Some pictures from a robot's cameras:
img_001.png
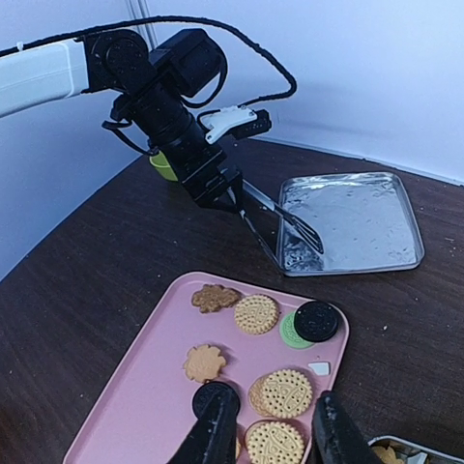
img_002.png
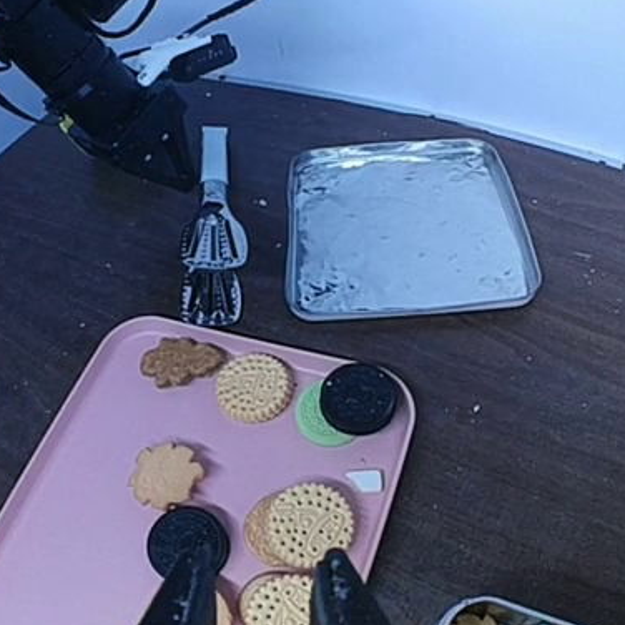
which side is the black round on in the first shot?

right

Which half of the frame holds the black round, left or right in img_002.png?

left

